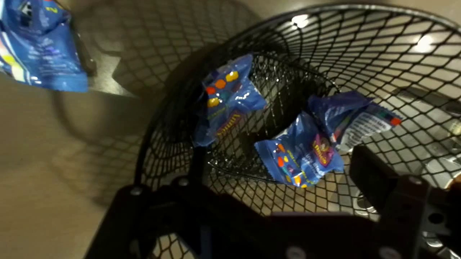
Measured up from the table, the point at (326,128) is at 4.8 cm.
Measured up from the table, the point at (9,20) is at 2.9 cm.
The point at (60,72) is 2.1 cm above the table.
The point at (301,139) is 3.8 cm above the table.
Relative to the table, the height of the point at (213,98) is 2.9 cm.
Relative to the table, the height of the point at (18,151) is 0.0 cm.
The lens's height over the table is 20.0 cm.
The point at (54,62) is 2.5 cm above the table.
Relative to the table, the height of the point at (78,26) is 0.0 cm.
